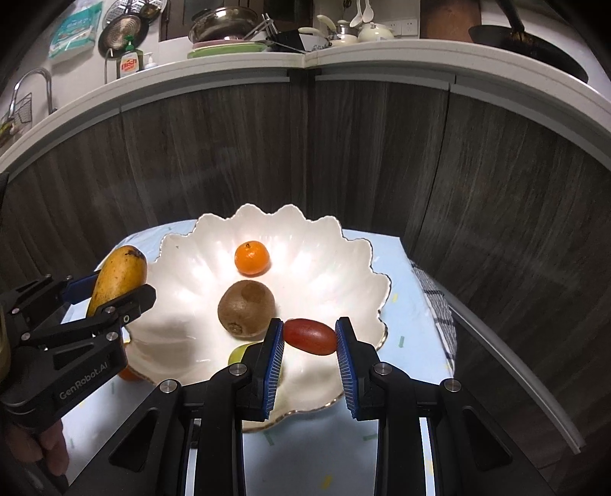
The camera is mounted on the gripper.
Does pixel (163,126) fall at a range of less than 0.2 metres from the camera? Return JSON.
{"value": false}

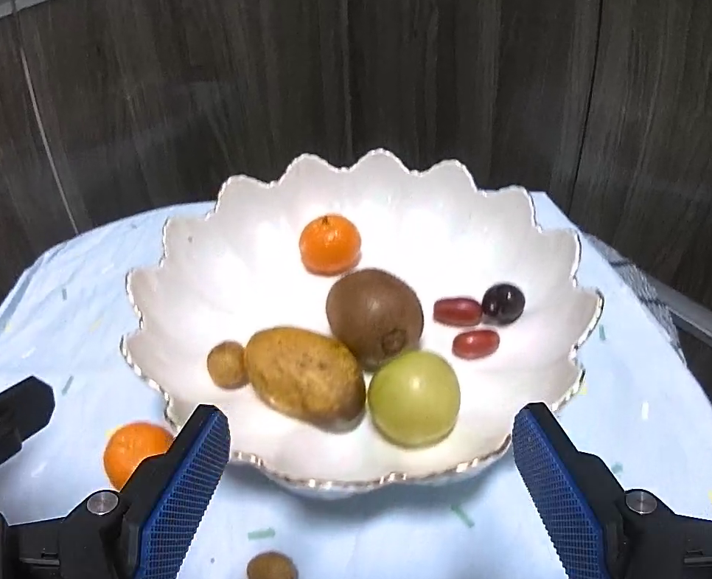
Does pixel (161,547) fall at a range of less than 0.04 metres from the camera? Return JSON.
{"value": false}

